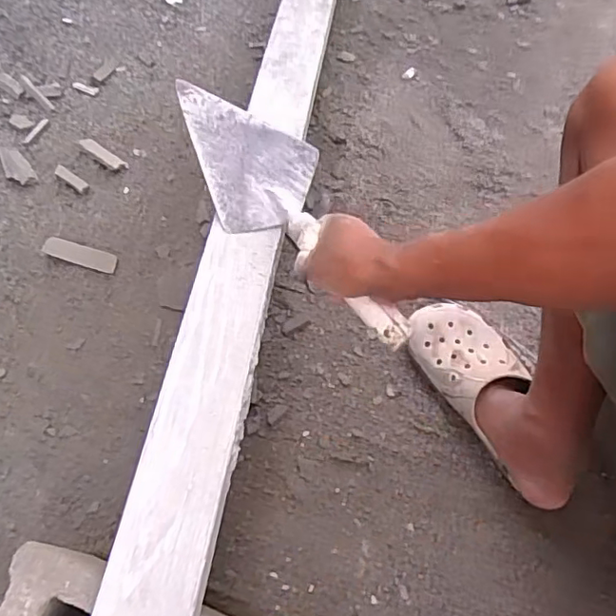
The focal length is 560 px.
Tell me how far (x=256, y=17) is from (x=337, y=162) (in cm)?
42.3

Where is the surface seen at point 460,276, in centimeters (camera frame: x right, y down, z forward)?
(11.6, -2.4, 42.6)

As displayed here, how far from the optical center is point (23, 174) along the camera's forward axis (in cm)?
90.1

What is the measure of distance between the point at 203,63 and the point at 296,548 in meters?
0.878

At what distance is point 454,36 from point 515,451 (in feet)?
2.695

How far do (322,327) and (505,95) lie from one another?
55.6 cm

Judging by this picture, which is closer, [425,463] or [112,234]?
[425,463]

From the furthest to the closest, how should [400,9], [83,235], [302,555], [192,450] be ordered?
1. [400,9]
2. [83,235]
3. [302,555]
4. [192,450]

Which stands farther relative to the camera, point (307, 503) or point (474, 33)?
point (474, 33)

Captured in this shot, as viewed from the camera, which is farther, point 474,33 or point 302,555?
point 474,33

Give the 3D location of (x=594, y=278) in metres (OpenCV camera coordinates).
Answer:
(0.181, -0.019, 0.356)

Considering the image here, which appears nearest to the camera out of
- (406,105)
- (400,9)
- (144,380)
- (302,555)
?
(302,555)

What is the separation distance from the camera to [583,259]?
0.354 meters

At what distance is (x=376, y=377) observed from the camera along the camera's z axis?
2.504 feet

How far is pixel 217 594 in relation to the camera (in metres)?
0.641

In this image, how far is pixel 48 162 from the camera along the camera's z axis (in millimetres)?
917

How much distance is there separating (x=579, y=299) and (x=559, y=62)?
0.824 m

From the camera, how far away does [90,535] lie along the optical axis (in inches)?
26.24

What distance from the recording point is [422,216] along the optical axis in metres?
0.886

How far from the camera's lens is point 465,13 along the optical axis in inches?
43.78

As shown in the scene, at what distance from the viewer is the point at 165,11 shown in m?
1.142

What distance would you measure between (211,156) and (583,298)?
0.416 m

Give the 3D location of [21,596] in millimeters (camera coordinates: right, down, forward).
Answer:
(-244, 246, 479)
